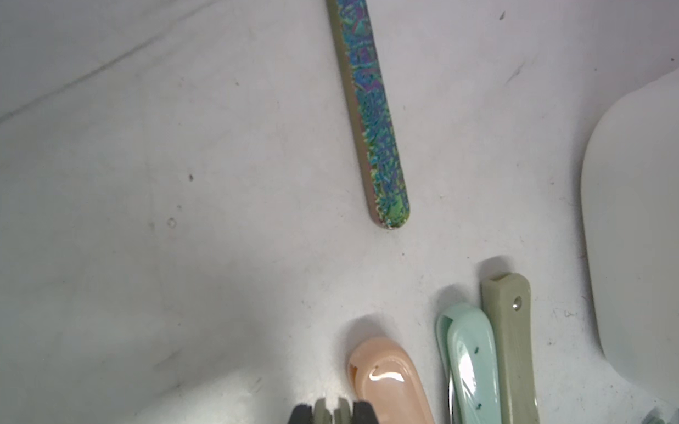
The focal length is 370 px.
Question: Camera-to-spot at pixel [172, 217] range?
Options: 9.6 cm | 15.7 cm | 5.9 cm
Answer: 9.6 cm

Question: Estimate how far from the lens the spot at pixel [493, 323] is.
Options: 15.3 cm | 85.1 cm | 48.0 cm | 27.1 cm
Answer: 15.3 cm

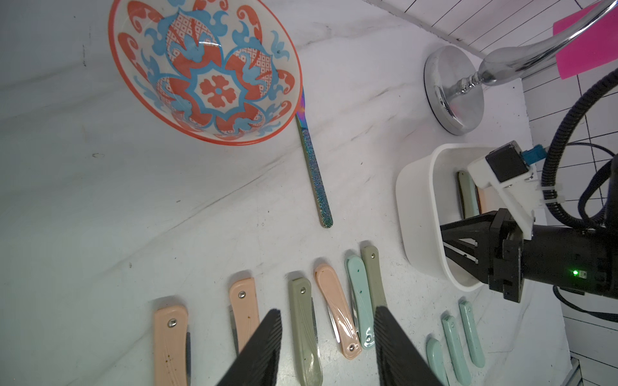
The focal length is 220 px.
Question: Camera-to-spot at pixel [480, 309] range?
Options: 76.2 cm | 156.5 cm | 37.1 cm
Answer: 37.1 cm

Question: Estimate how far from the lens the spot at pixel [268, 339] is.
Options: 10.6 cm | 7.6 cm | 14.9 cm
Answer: 7.6 cm

